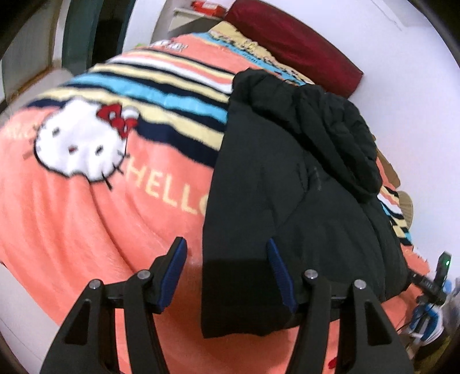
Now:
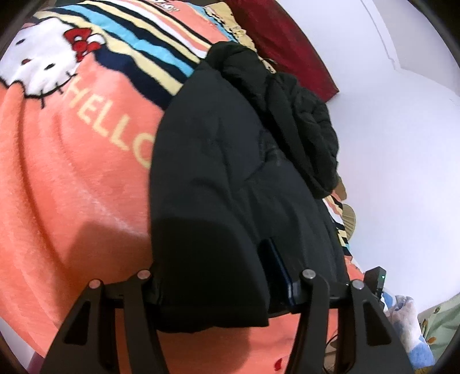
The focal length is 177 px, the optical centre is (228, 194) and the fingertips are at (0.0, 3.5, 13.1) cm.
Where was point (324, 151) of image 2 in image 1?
[361, 158]
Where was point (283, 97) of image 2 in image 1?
[312, 115]
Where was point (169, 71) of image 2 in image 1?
[206, 123]
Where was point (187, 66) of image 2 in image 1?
[219, 111]
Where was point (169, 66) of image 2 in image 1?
[204, 118]
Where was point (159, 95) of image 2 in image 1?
[207, 155]
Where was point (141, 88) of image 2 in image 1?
[190, 154]
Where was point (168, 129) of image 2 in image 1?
[219, 185]
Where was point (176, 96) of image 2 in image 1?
[220, 149]
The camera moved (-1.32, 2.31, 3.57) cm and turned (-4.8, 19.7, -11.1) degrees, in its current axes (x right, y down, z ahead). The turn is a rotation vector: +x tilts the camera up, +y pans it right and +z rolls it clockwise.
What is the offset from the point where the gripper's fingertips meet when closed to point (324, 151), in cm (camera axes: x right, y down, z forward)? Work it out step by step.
Same point in image 1: (361, 158)
Lens distortion: too large to triangulate
Depth ≈ 26.4 cm
Right of the camera ≈ 16.4 cm
Down from the camera ≈ -7.3 cm
Offset = (right, down, depth) - fingertips = (16.4, -7.3, 26.4) - (0.0, 3.5, 13.1) = (16.4, -10.8, 13.3) cm
If I closed now, would that point be between the fingertips? no
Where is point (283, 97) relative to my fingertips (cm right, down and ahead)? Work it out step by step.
Same point in image 1: (312, 115)
Lens distortion: too large to triangulate
Depth ≈ 26.2 cm
Right of the camera ≈ 9.5 cm
Down from the camera ≈ -16.7 cm
Offset = (right, down, depth) - fingertips = (9.5, -16.7, 26.2) - (0.0, 3.5, 13.1) = (9.5, -20.2, 13.1) cm
If I closed now, would that point be between the fingertips? no
